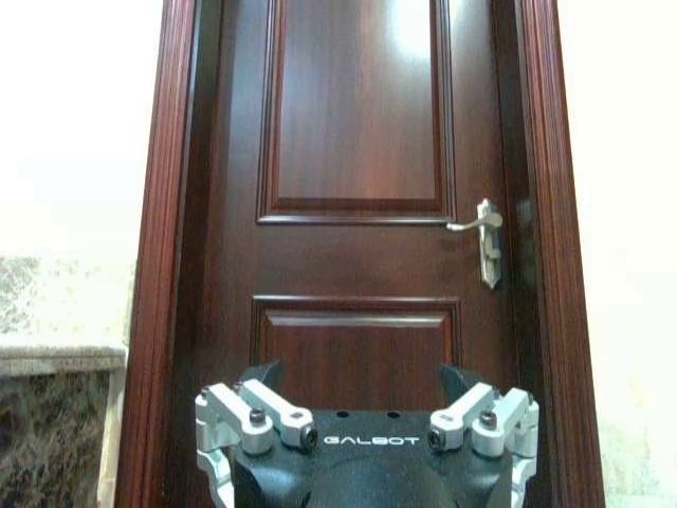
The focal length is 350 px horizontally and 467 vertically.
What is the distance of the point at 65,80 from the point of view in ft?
2.368

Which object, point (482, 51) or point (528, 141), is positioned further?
point (482, 51)

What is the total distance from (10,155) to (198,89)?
37.9 cm

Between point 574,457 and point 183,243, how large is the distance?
2.469 feet

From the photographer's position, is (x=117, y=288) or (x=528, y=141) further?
(x=528, y=141)

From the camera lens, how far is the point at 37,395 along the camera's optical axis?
469 mm

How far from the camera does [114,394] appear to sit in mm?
611

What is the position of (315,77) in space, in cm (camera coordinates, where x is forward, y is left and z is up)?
(82.2, 6.6, 32.6)

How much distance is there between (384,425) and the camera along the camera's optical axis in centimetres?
13.2

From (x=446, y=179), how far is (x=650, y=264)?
1.267 feet

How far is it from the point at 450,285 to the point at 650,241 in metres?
0.360

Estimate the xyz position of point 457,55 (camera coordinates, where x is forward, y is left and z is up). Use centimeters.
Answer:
(82.4, -27.4, 36.8)

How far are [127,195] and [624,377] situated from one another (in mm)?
956

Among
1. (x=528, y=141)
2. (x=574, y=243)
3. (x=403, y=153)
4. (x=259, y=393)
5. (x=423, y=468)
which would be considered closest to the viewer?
(x=423, y=468)

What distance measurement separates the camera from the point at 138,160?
0.695m

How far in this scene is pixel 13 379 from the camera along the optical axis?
43.5 centimetres

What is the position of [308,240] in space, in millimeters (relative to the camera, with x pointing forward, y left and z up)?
(755, 77, 31)

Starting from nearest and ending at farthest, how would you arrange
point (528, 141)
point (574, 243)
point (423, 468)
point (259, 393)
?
point (423, 468) → point (259, 393) → point (574, 243) → point (528, 141)

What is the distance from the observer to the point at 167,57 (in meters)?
0.718

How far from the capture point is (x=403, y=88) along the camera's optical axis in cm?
81.4

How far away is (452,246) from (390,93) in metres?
0.306

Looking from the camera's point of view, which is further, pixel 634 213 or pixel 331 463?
pixel 634 213

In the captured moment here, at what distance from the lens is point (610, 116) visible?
26.57 inches
